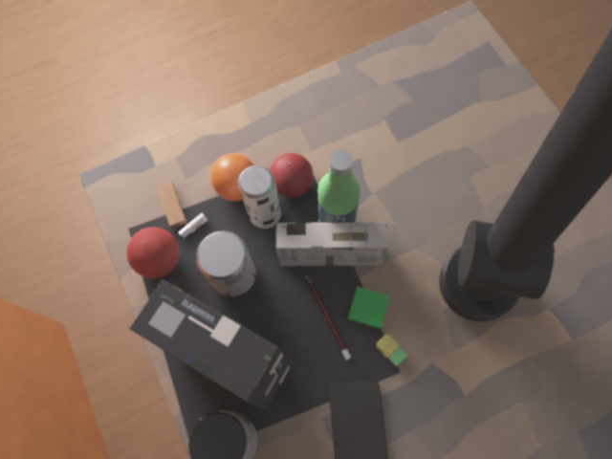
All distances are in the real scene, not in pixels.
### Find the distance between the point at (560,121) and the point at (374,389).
~0.471 m

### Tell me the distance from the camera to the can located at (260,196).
~0.779 m

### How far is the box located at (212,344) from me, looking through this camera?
~0.617 m

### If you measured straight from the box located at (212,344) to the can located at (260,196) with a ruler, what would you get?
~0.245 m

